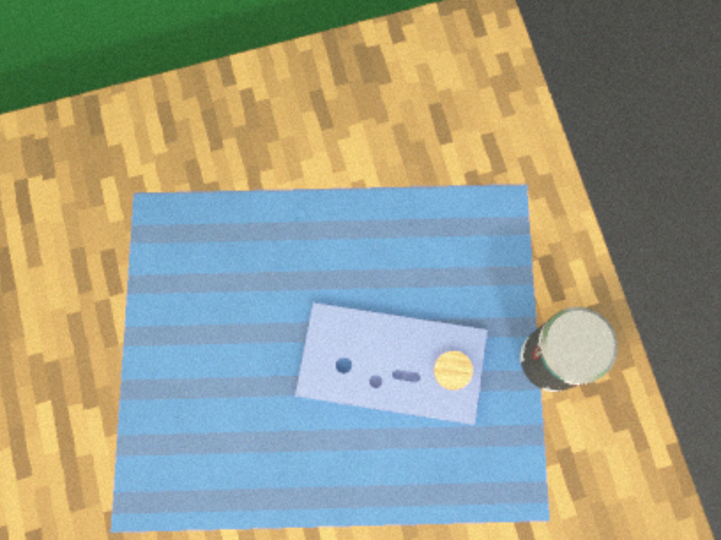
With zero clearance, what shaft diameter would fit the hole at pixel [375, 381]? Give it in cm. 1.3 cm
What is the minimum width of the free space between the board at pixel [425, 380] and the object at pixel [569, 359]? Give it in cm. 3.7 cm
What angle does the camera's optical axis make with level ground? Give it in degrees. 76 deg
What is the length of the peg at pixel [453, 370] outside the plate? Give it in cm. 0.9 cm
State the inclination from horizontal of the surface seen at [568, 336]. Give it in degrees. 0 deg
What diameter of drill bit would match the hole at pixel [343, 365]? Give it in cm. 1.7 cm
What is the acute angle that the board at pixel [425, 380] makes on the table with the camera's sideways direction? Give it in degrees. 10 deg
